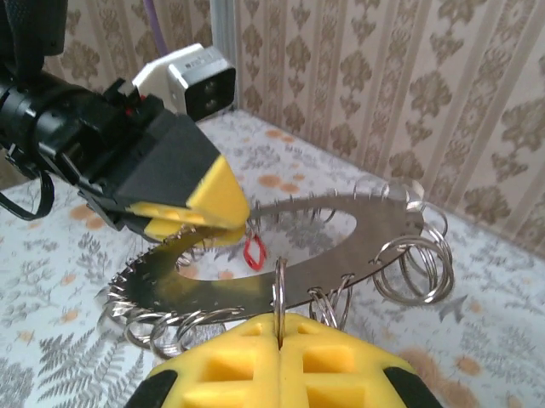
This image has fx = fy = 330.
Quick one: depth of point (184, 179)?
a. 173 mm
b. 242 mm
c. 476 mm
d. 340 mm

a.

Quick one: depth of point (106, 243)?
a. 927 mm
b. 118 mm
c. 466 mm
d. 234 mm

c.

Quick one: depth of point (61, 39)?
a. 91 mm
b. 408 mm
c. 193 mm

c.

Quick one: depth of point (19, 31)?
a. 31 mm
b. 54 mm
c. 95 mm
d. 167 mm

d.

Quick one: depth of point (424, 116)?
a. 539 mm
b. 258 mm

a.

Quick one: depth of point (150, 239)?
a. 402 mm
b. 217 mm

b.

